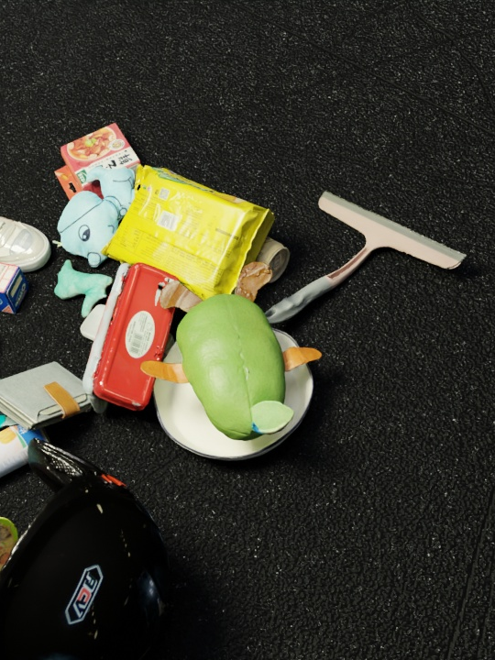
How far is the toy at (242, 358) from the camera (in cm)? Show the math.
Edge pixels: (178, 324), (293, 415)
Actual size ≈ 18.1 cm
Apparent size = √((293 − 178)² + (415 − 324)²) = 147 px
Focal length ≈ 840 px
Depth = focal length × actual size / apparent size = 840 × 18.1 / 147 = 103.4 cm
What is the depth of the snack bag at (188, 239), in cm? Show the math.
Edge pixels: (129, 208), (256, 259)
Actual size ≈ 19.4 cm
Apparent size = √((256 − 129)² + (259 − 208)²) = 137 px
Depth = focal length × actual size / apparent size = 840 × 19.4 / 137 = 118.9 cm
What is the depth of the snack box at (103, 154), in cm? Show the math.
Edge pixels: (56, 177), (128, 142)
Actual size ≈ 13.2 cm
Apparent size = √((128 − 56)² + (177 − 142)²) = 80 px
Depth = focal length × actual size / apparent size = 840 × 13.2 / 80 = 138.6 cm
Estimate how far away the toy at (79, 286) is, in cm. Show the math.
Edge pixels: (57, 274), (106, 296)
Actual size ≈ 8.0 cm
Apparent size = √((106 − 57)² + (296 − 274)²) = 54 px
Depth = focal length × actual size / apparent size = 840 × 8.0 / 54 = 124.4 cm
